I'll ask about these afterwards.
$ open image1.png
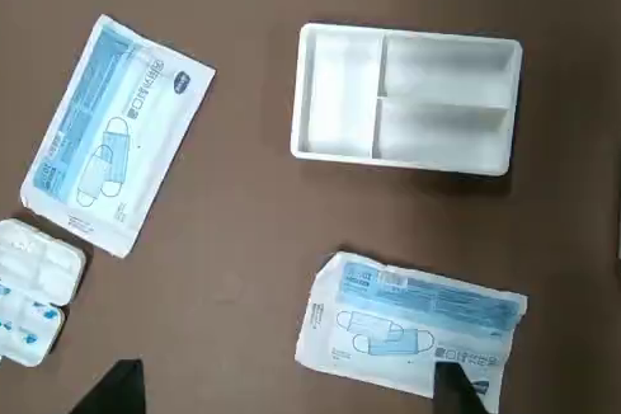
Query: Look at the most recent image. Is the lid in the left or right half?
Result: Left.
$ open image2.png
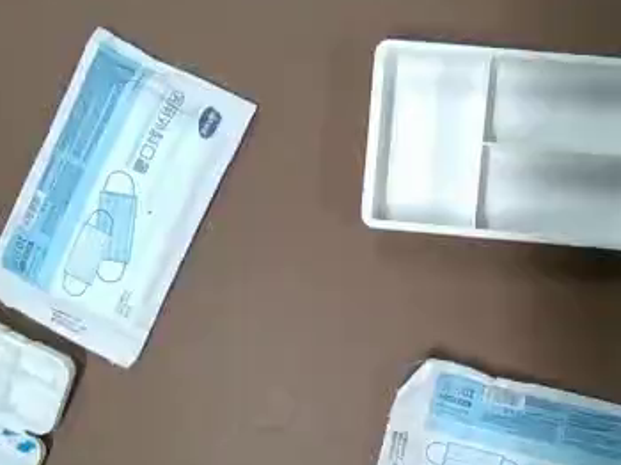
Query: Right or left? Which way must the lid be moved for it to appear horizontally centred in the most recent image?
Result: Right.
